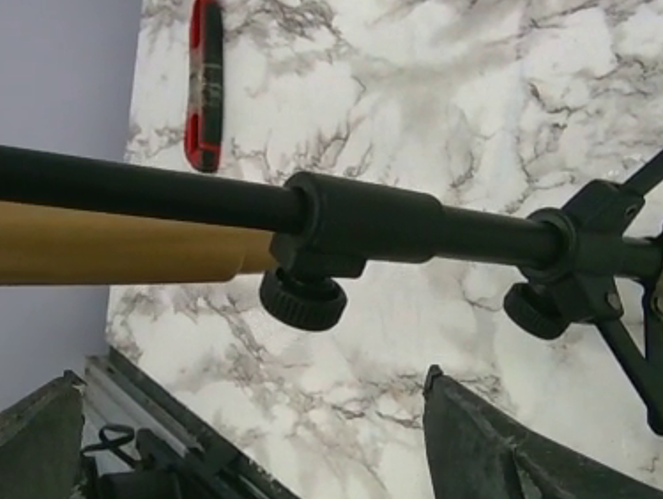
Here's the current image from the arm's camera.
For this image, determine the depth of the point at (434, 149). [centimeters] About 35.5 centimeters
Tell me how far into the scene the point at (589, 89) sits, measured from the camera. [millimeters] About 287 millimeters
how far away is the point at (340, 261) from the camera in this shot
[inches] About 6.5 inches
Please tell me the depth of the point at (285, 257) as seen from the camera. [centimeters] About 16.1 centimeters
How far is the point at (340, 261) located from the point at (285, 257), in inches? About 0.5 inches
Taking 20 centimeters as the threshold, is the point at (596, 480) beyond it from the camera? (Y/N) N
